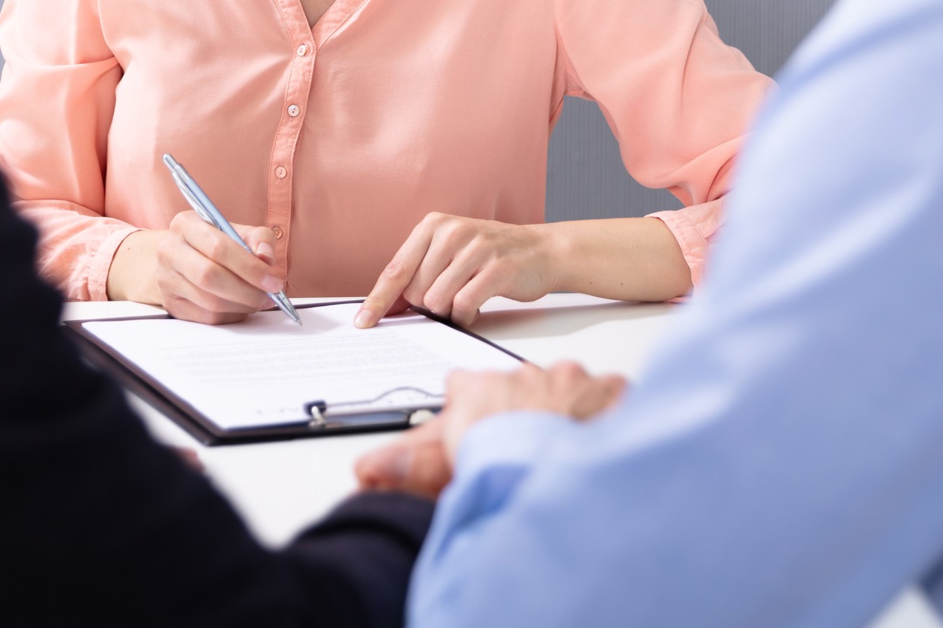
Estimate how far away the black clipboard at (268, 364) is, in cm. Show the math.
Edges: (121, 384), (517, 355)
Real size ≈ 22.4 cm
Size in pixels = sqrt((517 - 121)^2 + (384 - 355)^2) = 397 px
Focal length ≈ 3070 px
Depth = focal length * real size / size in pixels = 3070 * 22.4 / 397 = 173.2 cm
